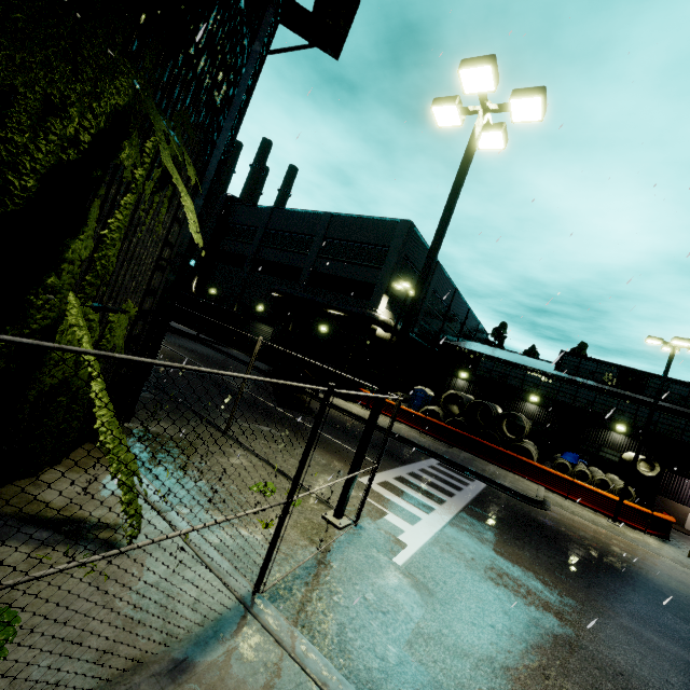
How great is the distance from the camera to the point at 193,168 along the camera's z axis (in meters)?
6.39

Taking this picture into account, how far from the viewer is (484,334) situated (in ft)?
196

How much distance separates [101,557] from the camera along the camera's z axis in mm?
2678

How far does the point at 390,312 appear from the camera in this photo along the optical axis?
29375 millimetres

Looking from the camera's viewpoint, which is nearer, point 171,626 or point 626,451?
point 171,626

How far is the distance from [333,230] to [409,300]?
9.37 metres

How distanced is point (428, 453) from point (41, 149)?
18.9 meters

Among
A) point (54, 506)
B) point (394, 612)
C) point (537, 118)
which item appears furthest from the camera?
point (537, 118)

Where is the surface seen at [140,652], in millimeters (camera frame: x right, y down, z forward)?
(-2024, 3049, 3418)

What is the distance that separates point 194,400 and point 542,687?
11888mm

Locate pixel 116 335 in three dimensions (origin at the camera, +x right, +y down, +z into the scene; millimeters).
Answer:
(-4175, -168, 6316)

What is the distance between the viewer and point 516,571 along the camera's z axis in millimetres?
8750

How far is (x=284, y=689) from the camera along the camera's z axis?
11.7 ft

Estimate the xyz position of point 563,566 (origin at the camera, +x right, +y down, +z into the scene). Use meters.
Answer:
(6.45, 6.55, 10.20)

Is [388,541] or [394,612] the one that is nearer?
[394,612]

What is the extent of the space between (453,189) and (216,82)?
5315 millimetres

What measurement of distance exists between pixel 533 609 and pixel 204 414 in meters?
10.3

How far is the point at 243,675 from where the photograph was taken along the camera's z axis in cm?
356

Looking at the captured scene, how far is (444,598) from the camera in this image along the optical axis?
655 cm

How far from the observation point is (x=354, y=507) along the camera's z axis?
8.77 meters

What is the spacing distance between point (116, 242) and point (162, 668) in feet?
17.7

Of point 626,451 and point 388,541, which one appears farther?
point 626,451

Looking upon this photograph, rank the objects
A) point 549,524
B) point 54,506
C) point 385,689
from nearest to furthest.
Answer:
point 385,689 < point 54,506 < point 549,524
